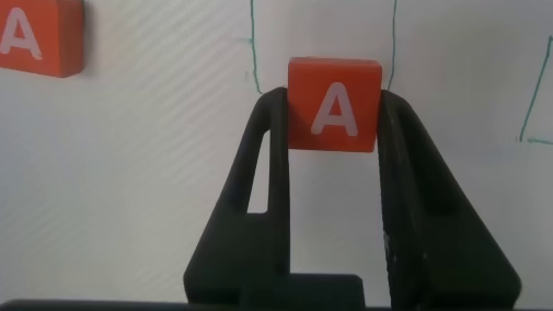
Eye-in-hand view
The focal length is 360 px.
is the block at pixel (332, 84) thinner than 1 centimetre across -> Nope.
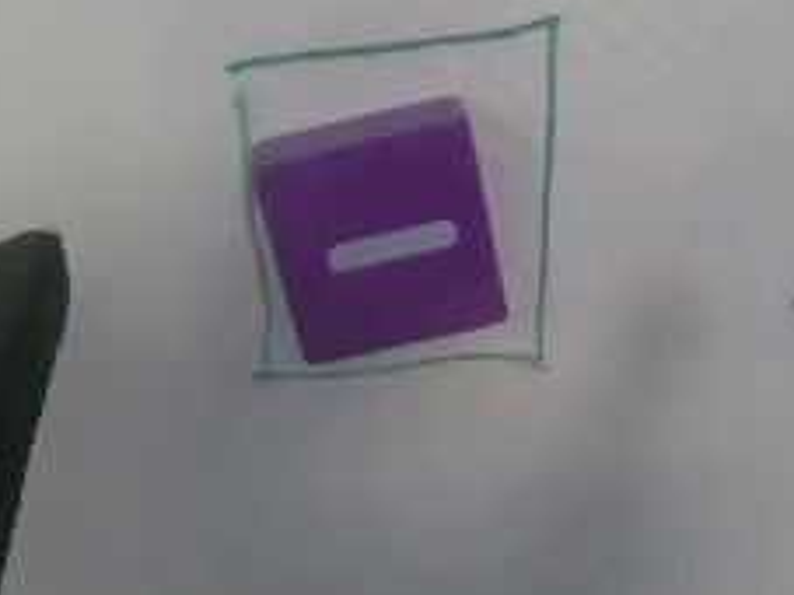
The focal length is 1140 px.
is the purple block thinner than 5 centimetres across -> Yep.
